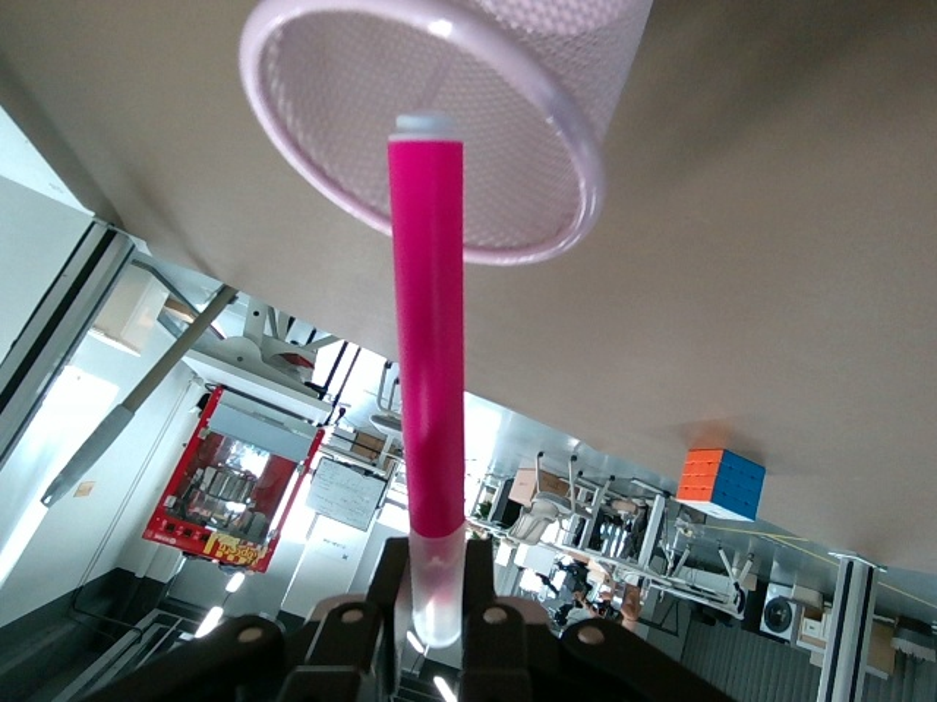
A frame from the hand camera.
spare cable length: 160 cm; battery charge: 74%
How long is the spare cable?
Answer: The spare cable is 160 cm long.
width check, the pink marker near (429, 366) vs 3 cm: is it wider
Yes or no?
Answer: No.
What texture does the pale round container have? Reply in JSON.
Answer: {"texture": "mesh"}
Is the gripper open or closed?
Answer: The gripper is closed on the object it's holding.
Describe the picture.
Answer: A gripper holds a pink marker in front of a pale pink mesh cup, with an orange and blue cube on the same surface and a cluttered room appearing upside down behind.
